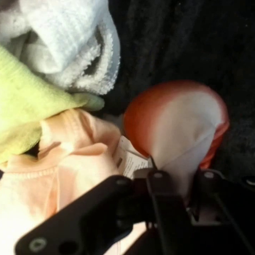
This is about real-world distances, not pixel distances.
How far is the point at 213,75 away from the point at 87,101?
113 mm

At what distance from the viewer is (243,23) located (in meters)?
0.211

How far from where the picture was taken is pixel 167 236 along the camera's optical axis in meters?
0.078

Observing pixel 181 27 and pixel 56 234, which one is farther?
pixel 181 27

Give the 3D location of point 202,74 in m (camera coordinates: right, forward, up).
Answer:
(0.067, 0.232, 0.047)

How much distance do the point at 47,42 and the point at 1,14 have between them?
2.9 centimetres

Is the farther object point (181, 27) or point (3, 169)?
point (3, 169)

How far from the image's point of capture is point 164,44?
0.224 meters

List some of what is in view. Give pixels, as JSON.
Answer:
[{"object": "printed label", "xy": [133, 162]}]

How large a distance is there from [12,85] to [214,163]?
210mm

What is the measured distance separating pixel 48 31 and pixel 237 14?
15.2 centimetres

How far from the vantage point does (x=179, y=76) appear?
23.5 cm

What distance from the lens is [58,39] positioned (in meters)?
0.141

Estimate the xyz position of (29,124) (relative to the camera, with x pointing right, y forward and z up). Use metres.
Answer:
(-0.072, 0.188, 0.002)

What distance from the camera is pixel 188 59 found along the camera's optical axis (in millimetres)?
227

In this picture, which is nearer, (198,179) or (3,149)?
(198,179)

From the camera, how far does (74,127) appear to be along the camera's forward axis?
198 mm

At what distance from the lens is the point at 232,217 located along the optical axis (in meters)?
0.090
